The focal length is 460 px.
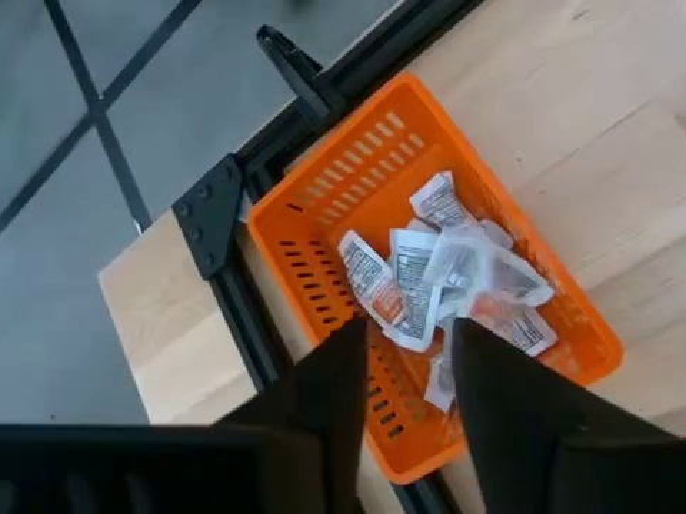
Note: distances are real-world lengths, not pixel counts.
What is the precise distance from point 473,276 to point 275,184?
0.136 metres

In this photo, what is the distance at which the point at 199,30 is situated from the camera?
4.887 ft

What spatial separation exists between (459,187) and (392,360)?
10.1 centimetres

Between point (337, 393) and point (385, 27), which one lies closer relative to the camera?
point (337, 393)

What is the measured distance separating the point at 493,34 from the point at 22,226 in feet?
6.893

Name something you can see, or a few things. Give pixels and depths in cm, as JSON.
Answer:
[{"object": "orange basket", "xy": [337, 214], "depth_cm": 27.4}]

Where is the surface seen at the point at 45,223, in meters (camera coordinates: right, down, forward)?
(-1.124, -0.126, 1.801)

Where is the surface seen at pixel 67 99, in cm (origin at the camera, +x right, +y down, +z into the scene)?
(-103.1, -59.3, 178.8)

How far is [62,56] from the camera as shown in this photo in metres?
1.819

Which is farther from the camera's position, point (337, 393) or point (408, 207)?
point (408, 207)

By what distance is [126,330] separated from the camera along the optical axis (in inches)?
14.56

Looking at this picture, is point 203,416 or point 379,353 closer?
point 379,353

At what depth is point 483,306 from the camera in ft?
0.716

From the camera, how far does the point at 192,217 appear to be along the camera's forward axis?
1.017 ft

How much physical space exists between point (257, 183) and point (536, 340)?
188mm

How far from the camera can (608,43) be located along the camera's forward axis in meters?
0.220

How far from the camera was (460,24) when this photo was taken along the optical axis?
25.5 cm

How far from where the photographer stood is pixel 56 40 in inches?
72.53
